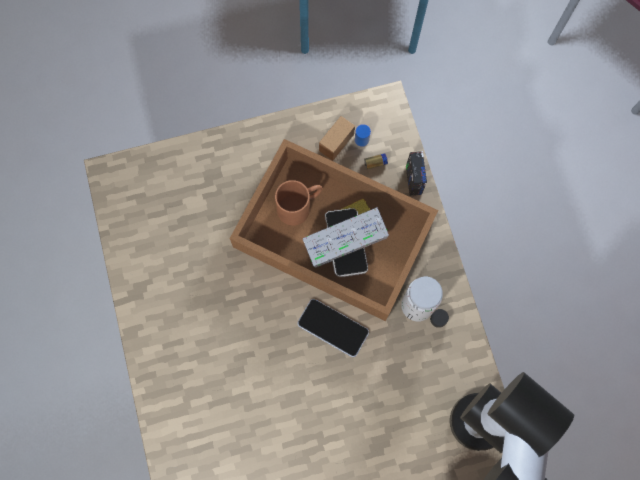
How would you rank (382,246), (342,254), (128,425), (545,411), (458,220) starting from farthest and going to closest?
(458,220), (128,425), (382,246), (342,254), (545,411)

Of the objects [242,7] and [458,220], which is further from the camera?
[242,7]

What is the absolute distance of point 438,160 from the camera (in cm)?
265.4

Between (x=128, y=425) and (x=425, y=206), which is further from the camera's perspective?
(x=128, y=425)

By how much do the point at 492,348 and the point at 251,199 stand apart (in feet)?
3.69

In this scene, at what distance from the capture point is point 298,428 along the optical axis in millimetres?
1656

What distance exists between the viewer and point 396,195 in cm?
172.0

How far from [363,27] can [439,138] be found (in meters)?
0.50

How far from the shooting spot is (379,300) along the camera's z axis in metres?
1.73

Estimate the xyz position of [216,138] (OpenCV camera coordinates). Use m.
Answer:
(-0.243, -0.239, 1.834)

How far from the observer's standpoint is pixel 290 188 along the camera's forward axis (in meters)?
1.75

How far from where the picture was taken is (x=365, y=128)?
5.872 ft

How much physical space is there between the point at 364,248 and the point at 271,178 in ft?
0.86

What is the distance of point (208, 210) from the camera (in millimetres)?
1786

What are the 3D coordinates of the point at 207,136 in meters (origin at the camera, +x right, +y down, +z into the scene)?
(-0.265, -0.243, 1.836)

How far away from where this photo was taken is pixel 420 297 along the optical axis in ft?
5.21

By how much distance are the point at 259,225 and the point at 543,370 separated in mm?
1177
